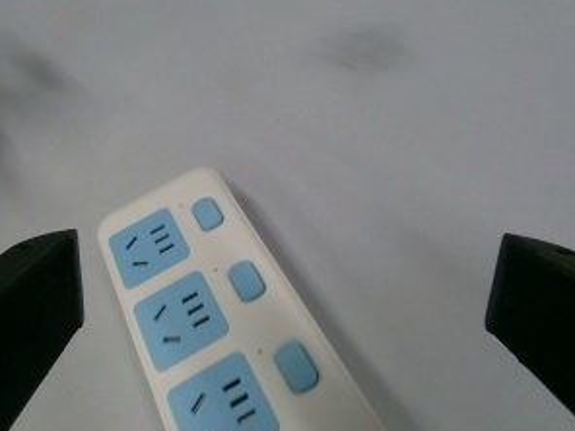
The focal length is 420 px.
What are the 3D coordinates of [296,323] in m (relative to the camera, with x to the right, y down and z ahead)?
(0.003, 0.043, 0.171)

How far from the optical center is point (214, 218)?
20.3cm

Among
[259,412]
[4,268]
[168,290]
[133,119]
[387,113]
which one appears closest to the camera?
[4,268]

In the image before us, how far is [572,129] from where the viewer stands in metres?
0.24

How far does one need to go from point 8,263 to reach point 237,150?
0.655 ft

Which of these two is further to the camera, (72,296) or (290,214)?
(290,214)

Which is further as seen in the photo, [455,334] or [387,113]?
[387,113]

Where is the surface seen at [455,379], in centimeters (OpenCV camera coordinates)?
(6.8, 6.7, 18.0)

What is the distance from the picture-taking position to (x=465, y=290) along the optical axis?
0.655ft

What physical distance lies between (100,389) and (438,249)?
0.18m

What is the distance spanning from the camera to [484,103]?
0.842ft

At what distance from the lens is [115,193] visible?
0.26 meters

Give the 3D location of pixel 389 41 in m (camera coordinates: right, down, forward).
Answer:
(0.069, -0.120, 0.299)

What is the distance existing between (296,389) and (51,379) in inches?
5.06

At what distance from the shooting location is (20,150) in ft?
0.97

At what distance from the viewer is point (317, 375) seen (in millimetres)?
159

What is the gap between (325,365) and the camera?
0.16 m

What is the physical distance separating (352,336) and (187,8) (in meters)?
0.32

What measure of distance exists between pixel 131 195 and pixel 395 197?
0.16 meters

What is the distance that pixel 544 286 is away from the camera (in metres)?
0.08

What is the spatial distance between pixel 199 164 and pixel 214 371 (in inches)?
5.47

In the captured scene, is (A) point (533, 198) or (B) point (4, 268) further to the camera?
(A) point (533, 198)

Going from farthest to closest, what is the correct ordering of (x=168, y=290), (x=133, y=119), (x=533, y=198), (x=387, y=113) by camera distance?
(x=133, y=119) → (x=387, y=113) → (x=533, y=198) → (x=168, y=290)
